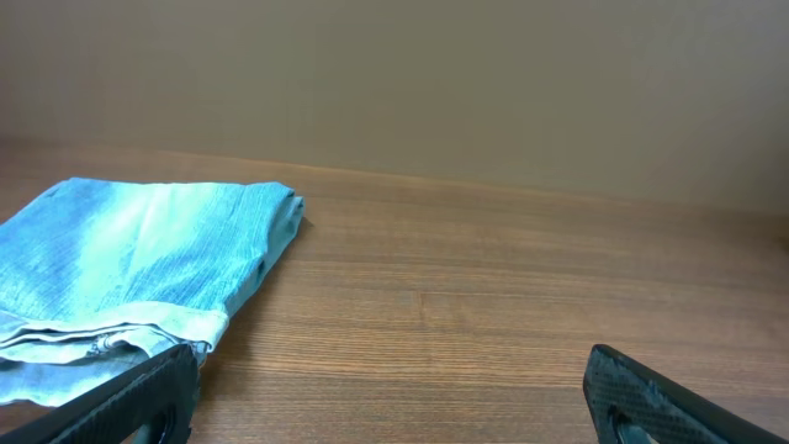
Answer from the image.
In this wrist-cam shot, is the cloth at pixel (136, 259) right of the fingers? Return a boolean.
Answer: false
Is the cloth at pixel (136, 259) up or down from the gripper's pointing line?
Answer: down
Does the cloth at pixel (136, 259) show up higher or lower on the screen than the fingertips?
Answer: higher
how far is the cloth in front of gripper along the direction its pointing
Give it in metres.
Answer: 0.213
